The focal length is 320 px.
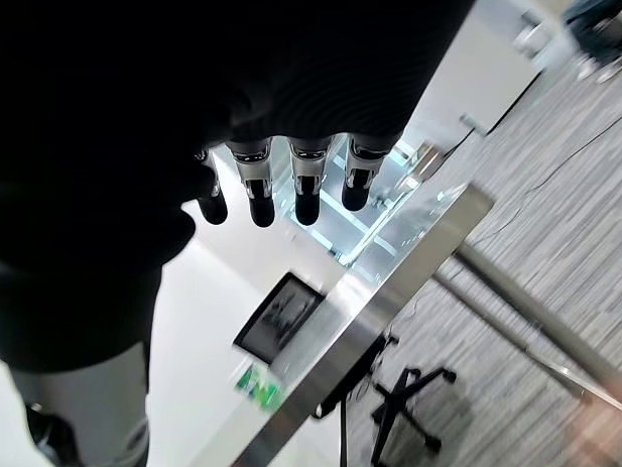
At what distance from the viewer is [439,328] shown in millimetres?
1885

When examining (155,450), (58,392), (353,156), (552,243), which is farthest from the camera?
(552,243)

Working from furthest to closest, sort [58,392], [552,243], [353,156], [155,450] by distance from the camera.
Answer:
[552,243], [155,450], [353,156], [58,392]

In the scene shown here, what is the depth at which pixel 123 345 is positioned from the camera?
69 mm

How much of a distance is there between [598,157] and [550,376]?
133.2cm

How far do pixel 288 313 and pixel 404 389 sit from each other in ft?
2.438

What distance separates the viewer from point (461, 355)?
1538mm

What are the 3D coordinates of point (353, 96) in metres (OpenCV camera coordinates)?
(0.009, -0.030, 0.071)

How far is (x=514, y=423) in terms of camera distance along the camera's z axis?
1.039 metres

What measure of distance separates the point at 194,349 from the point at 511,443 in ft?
3.998

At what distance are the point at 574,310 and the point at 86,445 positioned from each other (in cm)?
151.3

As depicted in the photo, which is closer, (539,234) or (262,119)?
(262,119)

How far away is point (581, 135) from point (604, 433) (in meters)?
1.816

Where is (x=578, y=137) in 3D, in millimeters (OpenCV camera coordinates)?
(1603, -573, 2015)

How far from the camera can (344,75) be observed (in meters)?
0.065

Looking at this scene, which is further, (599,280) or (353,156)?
(599,280)

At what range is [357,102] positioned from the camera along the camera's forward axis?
7.3 cm

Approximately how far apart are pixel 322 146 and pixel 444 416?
5.097 feet

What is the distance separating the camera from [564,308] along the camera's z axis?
1227 millimetres

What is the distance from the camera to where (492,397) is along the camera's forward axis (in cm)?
119.1

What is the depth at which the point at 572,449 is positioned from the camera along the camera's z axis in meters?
0.845

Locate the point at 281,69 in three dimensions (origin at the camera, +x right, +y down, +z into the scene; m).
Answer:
(-0.005, -0.030, 0.059)

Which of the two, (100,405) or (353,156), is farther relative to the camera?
(353,156)
